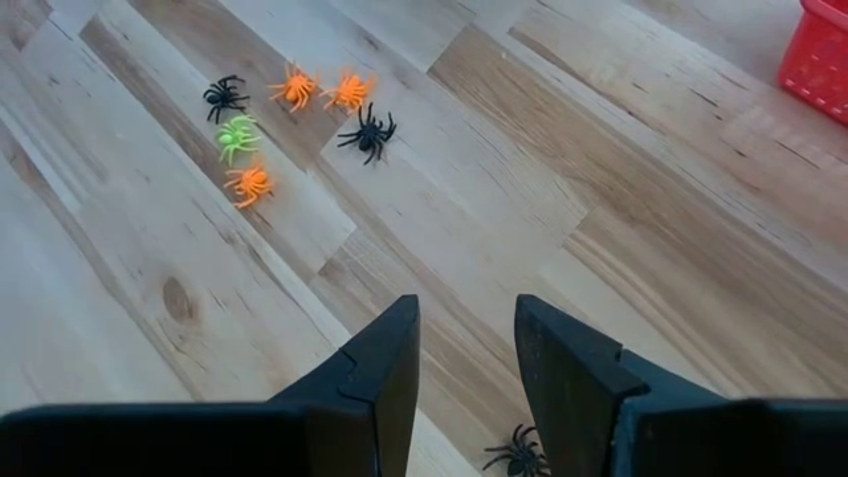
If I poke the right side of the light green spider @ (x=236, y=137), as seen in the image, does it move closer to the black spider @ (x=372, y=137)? no
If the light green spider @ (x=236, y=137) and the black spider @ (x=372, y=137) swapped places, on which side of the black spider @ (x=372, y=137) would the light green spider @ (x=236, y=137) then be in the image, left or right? right
